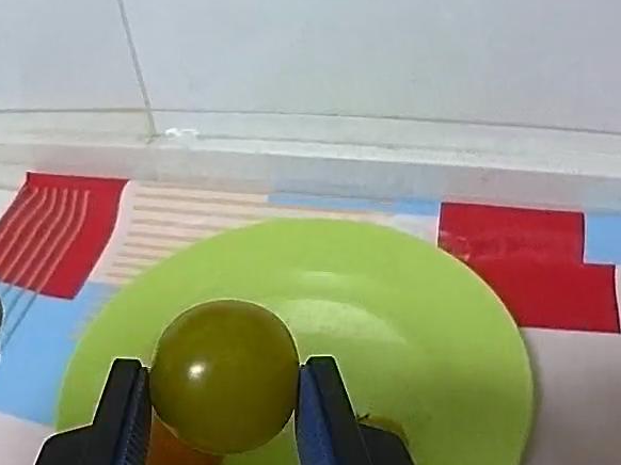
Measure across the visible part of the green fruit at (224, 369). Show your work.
True size ≈ 2.8 cm
Endpoints: (224, 300), (224, 454)
Apparent size = 454 - 300 = 154 px
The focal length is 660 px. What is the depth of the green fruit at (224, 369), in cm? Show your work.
Depth = focal length · true size / apparent size = 660 · 2.8 / 154 = 12.0 cm
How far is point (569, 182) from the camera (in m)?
0.331
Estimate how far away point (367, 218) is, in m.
0.371
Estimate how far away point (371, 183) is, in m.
0.378
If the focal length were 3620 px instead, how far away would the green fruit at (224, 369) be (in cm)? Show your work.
Depth = focal length · true size / apparent size = 3620 · 2.8 / 154 = 65.8 cm
